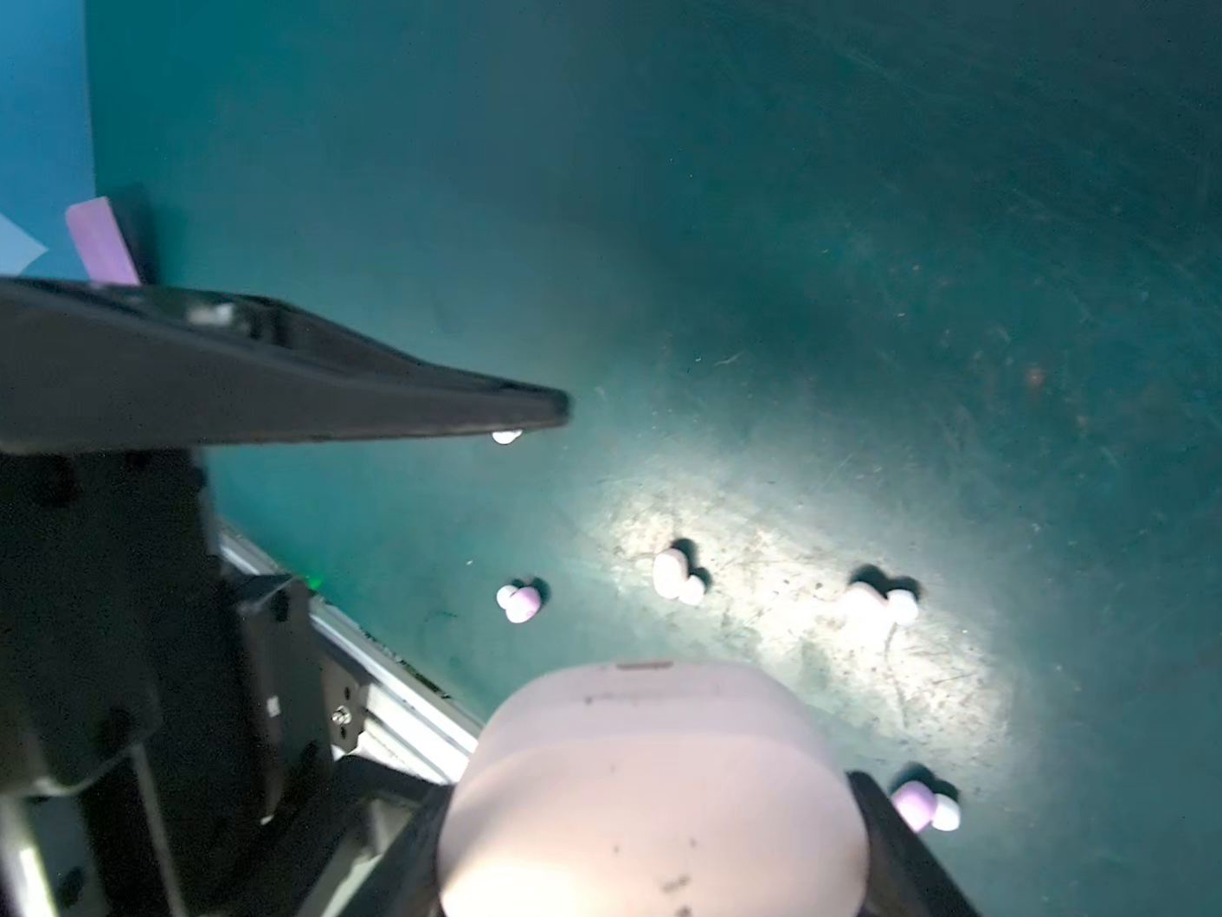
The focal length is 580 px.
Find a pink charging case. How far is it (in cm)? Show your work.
Pixel: (647, 836)
Opposite edges: (440, 831), (865, 831)
Size in the image = 865 − 440 = 425 px
Actual size ≈ 5.7 cm
Distance = focal length × actual size ÷ size in the image = 580 × 5.7 ÷ 425 = 7.8 cm
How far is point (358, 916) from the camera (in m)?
0.067
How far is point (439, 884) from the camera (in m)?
0.082
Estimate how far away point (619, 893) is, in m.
0.072
